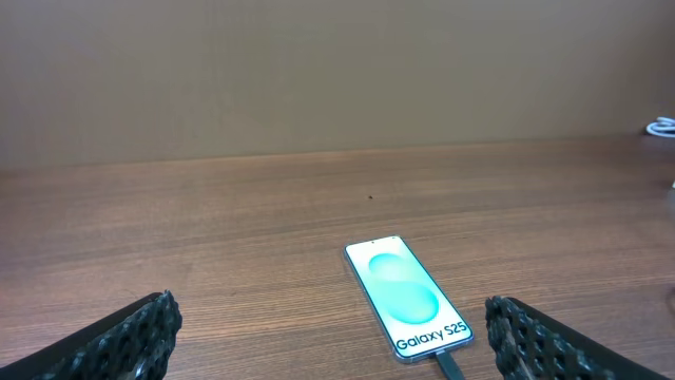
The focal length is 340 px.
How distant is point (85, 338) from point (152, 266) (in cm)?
33.6

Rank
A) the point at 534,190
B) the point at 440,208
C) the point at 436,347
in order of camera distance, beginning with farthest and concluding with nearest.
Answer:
the point at 534,190 > the point at 440,208 > the point at 436,347

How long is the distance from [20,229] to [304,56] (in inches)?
17.63

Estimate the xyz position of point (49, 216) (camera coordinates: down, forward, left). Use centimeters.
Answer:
(3.4, 44.2, 37.8)

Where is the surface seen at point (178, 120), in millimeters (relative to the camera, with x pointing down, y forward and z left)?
(-117, 567, 266)

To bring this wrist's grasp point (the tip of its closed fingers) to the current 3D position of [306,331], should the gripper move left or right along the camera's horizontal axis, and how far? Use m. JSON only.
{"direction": "left", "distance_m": 0.027}

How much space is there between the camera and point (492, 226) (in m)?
0.429

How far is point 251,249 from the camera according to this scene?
38.7 cm

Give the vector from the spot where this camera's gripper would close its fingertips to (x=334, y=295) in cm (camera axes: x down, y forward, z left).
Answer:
(6.6, 23.4, 0.2)

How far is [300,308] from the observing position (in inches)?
12.39

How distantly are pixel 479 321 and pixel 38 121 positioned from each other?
2.221 feet

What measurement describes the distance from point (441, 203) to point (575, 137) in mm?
434

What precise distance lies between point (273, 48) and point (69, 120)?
34.5 cm

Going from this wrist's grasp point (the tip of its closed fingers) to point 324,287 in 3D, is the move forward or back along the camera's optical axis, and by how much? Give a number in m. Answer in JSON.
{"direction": "forward", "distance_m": 0.242}

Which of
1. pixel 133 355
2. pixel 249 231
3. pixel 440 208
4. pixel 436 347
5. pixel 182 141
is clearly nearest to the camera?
pixel 133 355

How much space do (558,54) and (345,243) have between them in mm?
545

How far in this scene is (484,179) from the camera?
537 millimetres

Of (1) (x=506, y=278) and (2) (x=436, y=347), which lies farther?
(1) (x=506, y=278)

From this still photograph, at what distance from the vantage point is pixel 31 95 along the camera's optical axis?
20.14 inches

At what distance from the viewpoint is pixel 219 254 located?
37.9 centimetres

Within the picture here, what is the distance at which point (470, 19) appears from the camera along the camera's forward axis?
22.13 inches

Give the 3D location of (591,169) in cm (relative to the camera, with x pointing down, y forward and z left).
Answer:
(-3.6, 57.4, -42.9)

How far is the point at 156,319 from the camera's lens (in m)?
0.087

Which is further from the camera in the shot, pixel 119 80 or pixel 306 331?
pixel 119 80

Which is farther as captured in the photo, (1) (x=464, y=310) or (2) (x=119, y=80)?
(2) (x=119, y=80)

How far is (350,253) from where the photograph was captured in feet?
1.216

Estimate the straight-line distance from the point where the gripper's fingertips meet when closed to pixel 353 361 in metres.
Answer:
0.201
